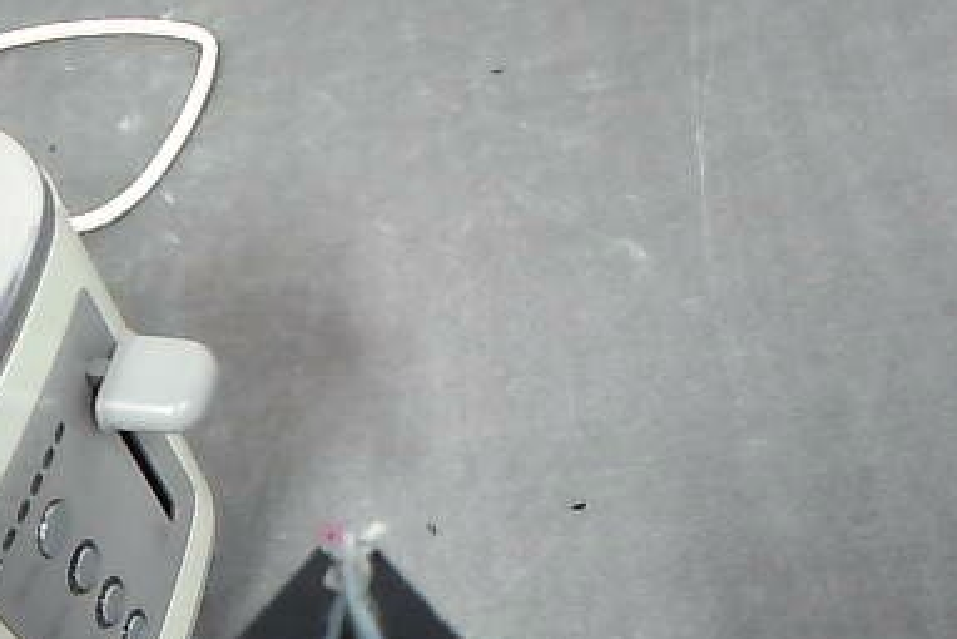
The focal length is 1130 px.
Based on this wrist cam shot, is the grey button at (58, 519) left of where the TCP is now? Yes.
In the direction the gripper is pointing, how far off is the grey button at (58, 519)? 13.2 cm.
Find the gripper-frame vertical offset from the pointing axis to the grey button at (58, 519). Down by 6.8 cm.
